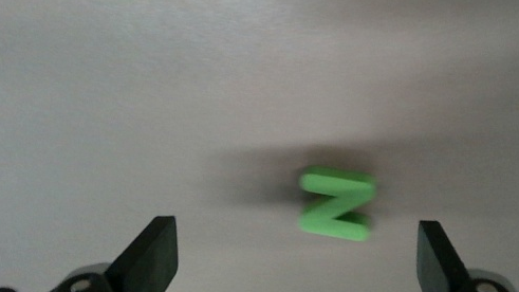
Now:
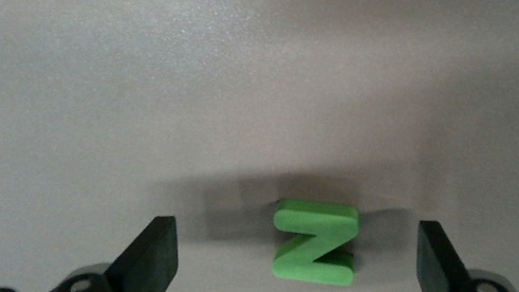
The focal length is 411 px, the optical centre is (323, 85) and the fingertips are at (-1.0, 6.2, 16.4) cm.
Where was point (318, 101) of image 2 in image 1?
[342, 84]
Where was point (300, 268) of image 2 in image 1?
[323, 224]
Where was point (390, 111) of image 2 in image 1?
[405, 95]
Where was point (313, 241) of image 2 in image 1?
[334, 202]
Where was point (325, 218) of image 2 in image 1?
[345, 183]
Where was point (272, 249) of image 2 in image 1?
[299, 207]
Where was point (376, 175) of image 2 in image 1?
[391, 148]
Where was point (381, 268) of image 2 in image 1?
[393, 227]
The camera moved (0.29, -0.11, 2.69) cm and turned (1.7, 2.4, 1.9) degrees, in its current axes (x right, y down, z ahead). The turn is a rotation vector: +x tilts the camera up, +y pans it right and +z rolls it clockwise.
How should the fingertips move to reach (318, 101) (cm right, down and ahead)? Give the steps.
Same point in image 1: (342, 84)
Lens distortion: small
Without the rotation = (342, 84) rotated by (-1.7, -2.4, -1.9) degrees = (325, 96)
Parallax in x = 325 - 318 = 7 px, too small to triangulate
Depth ≈ 14.6 cm
Right of the camera = (x - centre x) × depth / focal length = (318 - 323) × 14.6 / 411 = -0.2 cm
Down from the camera = (y - centre y) × depth / focal length = (101 - 85) × 14.6 / 411 = 0.6 cm
Offset = (right, down, depth) - fingertips = (-0.2, 0.6, 14.6) - (-1.0, 6.2, 16.4) = (0.8, -5.6, -1.8) cm
Between the fingers? no
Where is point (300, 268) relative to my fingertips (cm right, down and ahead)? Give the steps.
Same point in image 1: (323, 224)
Lens distortion: small
Without the rotation = (323, 224) rotated by (-1.7, -2.4, -1.9) degrees = (311, 238)
Parallax in y = 238 - 268 = -30 px
Pixels from centre = 238 - 85 = 153 px
Depth = (focal length × move down - pixels from centre × move ahead) / parallax = (411 × (-0.11) - 153 × 2.69) / (-30) = (-45.21 - 411.57) / (-30) = -456.78 / (-30) = 15.2 cm
Right of the camera = (x - centre x) × depth / focal length = (300 - 323) × 15.2 / 411 = -0.9 cm
Down from the camera = (y - centre y) × depth / focal length = (268 - 85) × 15.2 / 411 = 6.8 cm
Offset = (right, down, depth) - fingertips = (-0.9, 6.8, 15.2) - (-1.0, 6.2, 16.4) = (0.1, 0.6, -1.2) cm
Between the fingers? yes
